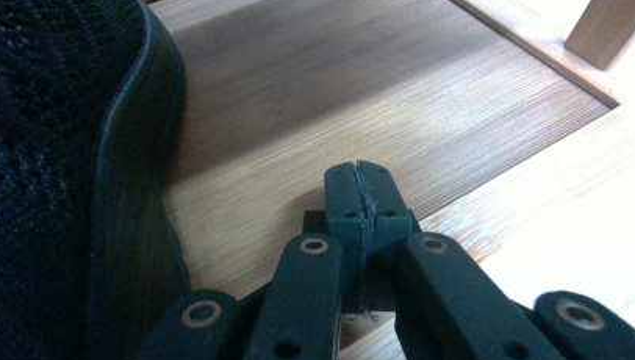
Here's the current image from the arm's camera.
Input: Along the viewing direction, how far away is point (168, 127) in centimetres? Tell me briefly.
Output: About 14.2 cm.
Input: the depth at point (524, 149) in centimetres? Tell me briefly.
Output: Looks like 12.3 cm.
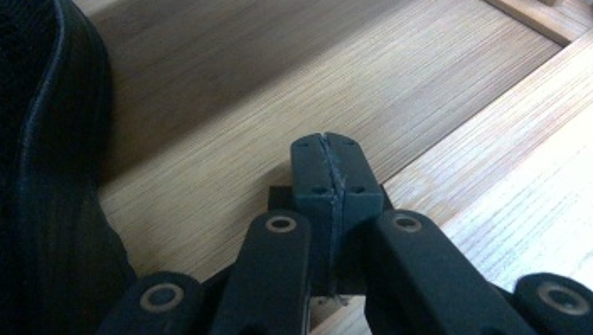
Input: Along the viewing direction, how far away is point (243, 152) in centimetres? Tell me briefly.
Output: About 12.8 cm.
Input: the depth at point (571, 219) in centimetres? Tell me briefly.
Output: Looks like 10.9 cm.
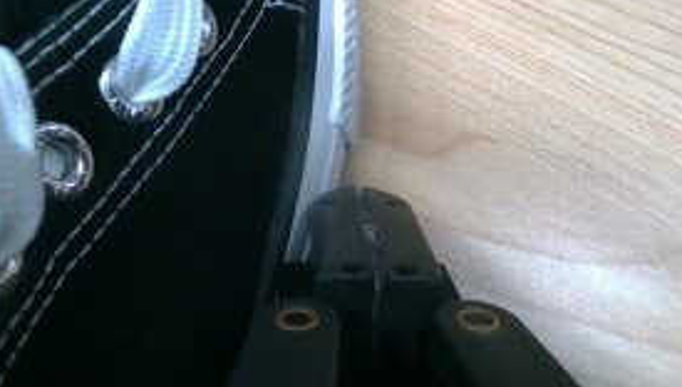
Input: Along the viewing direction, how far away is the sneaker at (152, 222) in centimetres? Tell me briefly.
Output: About 8.9 cm.
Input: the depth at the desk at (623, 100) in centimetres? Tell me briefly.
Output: Looks like 14.0 cm.
